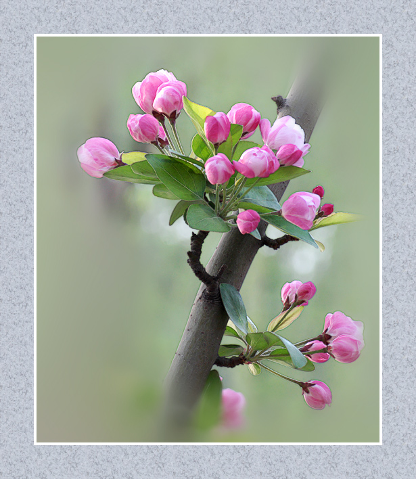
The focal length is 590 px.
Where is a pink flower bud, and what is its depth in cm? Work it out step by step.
Pixel: (283, 133)
Endpoints: (260, 127), (308, 145)
Size in the image = sqrt((308 - 260)^2 + (145 - 127)^2) = 51 px
Physical size: about 3.0 cm
Depth = focal length * physical size / size in the image = 590 * 3.0 / 51 = 34.7 cm
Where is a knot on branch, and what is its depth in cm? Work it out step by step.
Pixel: (201, 269)
Endpoints: (192, 233), (215, 301)
Size in the image = sqrt((215 - 192)^2 + (301 - 233)^2) = 72 px
Physical size: about 4.3 cm
Depth = focal length * physical size / size in the image = 590 * 4.3 / 72 = 35.2 cm
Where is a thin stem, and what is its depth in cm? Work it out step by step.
Pixel: (280, 375)
Endpoints: (256, 363), (302, 384)
Size in the image = sqrt((302 - 256)^2 + (384 - 363)^2) = 51 px
Physical size: about 3.3 cm
Depth = focal length * physical size / size in the image = 590 * 3.3 / 51 = 38.2 cm
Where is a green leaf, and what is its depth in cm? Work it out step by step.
Pixel: (279, 176)
Endpoints: (245, 184), (309, 170)
Size in the image = sqrt((309 - 245)^2 + (184 - 170)^2) = 66 px
Physical size: about 3.8 cm
Depth = focal length * physical size / size in the image = 590 * 3.8 / 66 = 34.0 cm
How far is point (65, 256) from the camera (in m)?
0.49
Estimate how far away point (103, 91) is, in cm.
54.6
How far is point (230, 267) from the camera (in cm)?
37.9
